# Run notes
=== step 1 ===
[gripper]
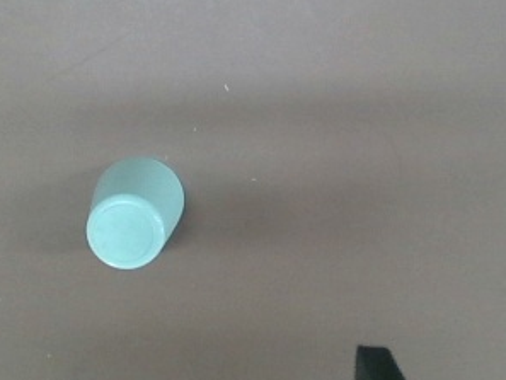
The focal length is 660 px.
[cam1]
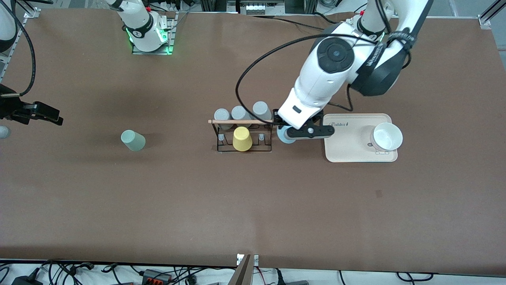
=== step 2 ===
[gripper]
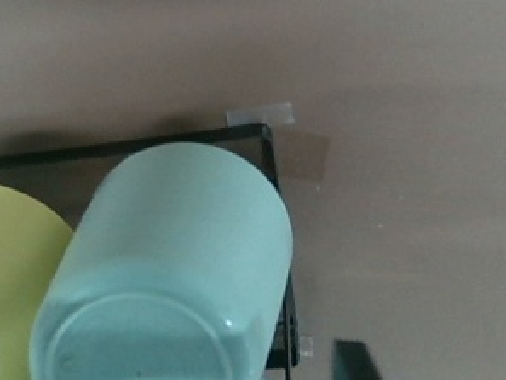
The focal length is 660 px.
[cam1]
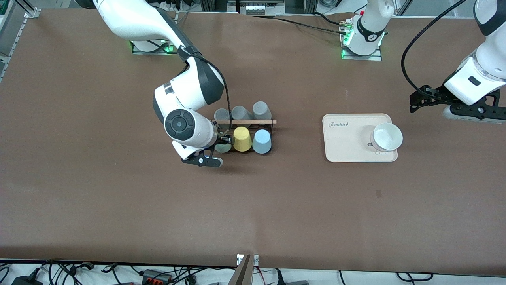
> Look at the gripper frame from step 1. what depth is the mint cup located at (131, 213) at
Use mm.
467 millimeters
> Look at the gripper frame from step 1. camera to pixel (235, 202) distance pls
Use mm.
559 millimeters
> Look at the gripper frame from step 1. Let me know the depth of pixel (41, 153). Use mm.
540 millimeters
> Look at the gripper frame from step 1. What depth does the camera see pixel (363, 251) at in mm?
577 millimeters
